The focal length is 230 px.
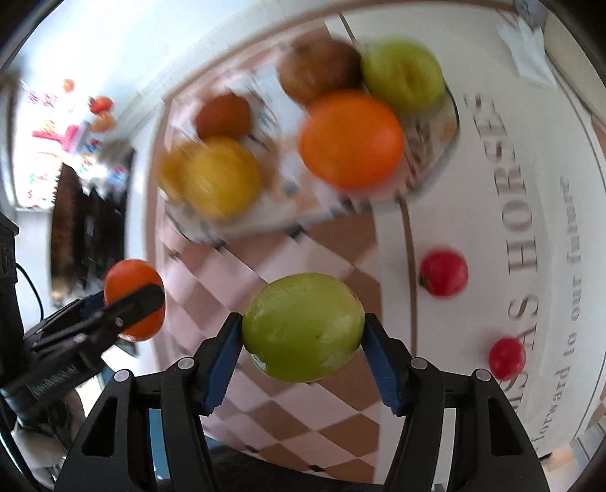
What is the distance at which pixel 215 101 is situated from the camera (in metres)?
0.155

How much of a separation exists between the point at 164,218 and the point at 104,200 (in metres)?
0.272

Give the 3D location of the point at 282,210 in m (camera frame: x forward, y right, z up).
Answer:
(0.171, -0.014, 0.034)

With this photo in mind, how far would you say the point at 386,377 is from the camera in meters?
0.071

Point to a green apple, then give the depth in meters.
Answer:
(303,327), 0.086 meters

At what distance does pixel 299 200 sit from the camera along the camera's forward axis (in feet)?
0.551

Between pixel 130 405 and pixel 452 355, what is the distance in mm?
178

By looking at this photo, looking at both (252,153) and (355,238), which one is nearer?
(355,238)

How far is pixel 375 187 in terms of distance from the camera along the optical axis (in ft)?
0.413

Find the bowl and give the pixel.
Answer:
(449,151)

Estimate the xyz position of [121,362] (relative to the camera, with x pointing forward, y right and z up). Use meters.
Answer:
(0.371, -0.407, -0.238)

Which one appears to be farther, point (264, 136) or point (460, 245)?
point (264, 136)

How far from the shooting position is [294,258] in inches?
7.14

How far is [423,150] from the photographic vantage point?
125 millimetres

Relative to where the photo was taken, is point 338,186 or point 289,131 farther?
point 289,131

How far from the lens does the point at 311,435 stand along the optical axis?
17.2 cm

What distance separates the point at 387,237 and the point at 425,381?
108mm

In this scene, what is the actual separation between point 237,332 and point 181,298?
0.187 metres

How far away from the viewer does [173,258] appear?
0.253m
